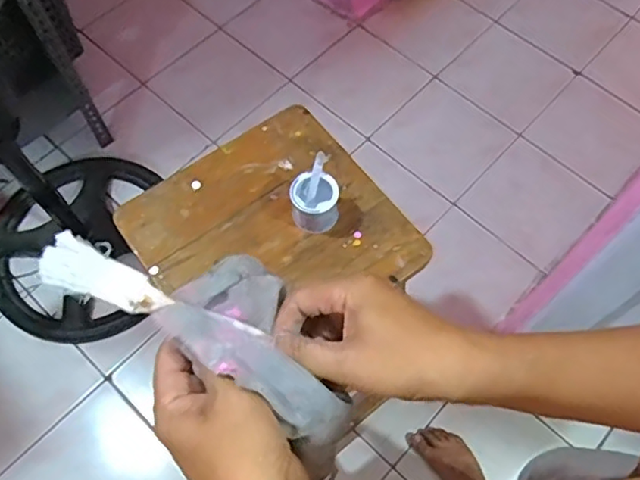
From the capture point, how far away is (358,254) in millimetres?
730

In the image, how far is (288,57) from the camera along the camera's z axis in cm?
189.1

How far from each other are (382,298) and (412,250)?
0.377 metres

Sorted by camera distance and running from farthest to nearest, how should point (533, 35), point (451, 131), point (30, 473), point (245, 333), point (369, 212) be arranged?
point (533, 35)
point (451, 131)
point (30, 473)
point (369, 212)
point (245, 333)

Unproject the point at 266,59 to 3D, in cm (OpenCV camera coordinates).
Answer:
(-17.0, -57.0, 189.0)

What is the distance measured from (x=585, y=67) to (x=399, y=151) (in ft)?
2.187

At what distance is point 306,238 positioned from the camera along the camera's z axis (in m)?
0.754

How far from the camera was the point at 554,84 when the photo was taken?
180.9cm

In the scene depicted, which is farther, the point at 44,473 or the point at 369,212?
the point at 44,473

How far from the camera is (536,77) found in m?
1.836

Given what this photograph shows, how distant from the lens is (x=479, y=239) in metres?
1.543

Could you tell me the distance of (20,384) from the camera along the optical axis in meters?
1.339

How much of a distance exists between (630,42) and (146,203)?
5.520 feet

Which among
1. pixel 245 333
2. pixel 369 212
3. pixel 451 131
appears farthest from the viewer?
pixel 451 131

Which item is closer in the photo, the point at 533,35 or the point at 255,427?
the point at 255,427

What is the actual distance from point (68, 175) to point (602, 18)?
162.9cm

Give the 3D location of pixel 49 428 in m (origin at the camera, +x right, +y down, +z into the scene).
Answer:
(-0.602, 0.421, 1.337)

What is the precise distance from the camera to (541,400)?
0.332m

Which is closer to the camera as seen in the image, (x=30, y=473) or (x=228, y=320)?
(x=228, y=320)

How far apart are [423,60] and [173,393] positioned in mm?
1716

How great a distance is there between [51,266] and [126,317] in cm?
112.6

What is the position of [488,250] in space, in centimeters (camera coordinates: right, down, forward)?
(43.5, 2.8, 154.0)

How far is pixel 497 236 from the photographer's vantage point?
151.7cm
